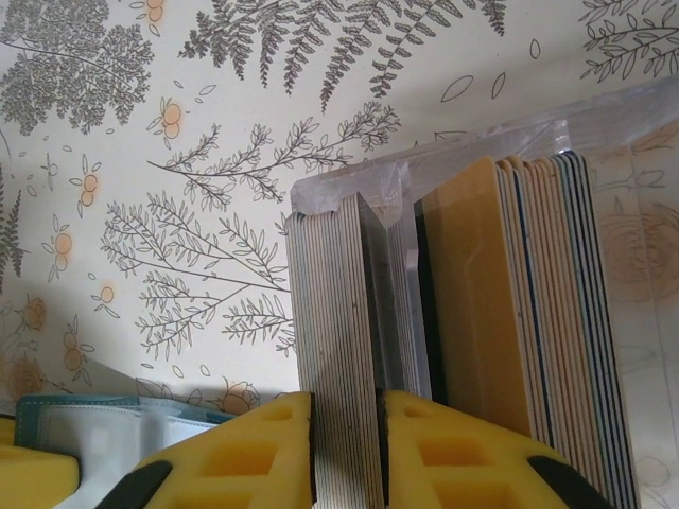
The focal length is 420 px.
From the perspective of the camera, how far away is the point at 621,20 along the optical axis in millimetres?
125

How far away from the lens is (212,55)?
184mm

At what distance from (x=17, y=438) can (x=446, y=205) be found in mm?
226

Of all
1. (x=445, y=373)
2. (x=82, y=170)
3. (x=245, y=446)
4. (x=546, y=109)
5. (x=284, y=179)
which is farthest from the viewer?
(x=82, y=170)

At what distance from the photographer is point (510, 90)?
0.14 m

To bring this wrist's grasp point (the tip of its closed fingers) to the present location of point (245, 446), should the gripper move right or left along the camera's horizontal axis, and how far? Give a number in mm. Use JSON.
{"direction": "left", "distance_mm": 18}

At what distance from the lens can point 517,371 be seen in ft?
0.24

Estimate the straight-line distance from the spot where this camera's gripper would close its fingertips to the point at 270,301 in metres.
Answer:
0.08

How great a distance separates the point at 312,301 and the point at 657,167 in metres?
0.11

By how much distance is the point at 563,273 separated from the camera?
75mm

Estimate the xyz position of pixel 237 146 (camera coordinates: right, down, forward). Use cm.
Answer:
(-4.5, -4.6, 17.7)

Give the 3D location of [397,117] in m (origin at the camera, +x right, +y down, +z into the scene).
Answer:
(0.020, -0.050, 0.151)

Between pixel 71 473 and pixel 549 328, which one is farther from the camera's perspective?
pixel 71 473

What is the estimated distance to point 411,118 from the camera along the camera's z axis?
0.488 feet

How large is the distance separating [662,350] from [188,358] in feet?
0.58

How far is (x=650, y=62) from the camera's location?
0.398ft

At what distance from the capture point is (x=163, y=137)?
0.19 metres

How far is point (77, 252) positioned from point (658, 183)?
0.25 m

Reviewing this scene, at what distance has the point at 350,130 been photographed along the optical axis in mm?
158

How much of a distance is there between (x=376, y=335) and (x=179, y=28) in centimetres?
18.0

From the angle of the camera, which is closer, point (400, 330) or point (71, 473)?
point (400, 330)

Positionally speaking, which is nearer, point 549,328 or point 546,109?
point 549,328

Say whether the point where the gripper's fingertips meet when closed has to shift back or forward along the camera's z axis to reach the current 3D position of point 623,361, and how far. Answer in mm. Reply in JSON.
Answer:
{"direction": "forward", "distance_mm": 29}

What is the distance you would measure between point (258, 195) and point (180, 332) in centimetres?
7.2

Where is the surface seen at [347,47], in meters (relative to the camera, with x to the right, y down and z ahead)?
(0.002, -0.080, 0.159)

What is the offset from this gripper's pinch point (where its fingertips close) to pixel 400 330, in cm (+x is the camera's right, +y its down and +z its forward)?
(1.4, -1.6, 1.4)

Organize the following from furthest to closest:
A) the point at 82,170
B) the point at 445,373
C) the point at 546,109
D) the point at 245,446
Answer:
the point at 82,170
the point at 546,109
the point at 445,373
the point at 245,446
